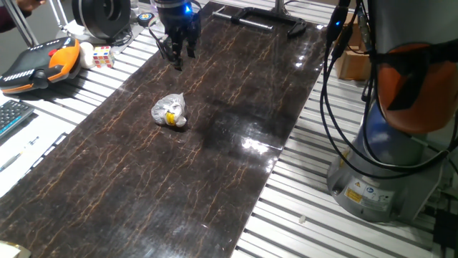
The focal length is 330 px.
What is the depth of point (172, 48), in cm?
76.7
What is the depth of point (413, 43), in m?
0.450
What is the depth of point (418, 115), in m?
0.478
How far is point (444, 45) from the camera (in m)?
0.437
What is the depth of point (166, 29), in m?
0.731
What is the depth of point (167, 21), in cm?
71.2
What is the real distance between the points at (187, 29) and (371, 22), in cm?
41.3
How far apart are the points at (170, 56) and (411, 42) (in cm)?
49.3
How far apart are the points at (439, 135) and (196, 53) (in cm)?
56.8
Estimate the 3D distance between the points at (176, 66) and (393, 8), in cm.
49.5
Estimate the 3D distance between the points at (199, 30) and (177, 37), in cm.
8.4
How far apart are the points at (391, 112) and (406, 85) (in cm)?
4.8
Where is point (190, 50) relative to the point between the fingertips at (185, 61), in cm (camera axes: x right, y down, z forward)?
1.2, -3.1, 0.9
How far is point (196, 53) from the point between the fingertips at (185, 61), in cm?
3.6
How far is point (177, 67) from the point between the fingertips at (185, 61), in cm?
4.2
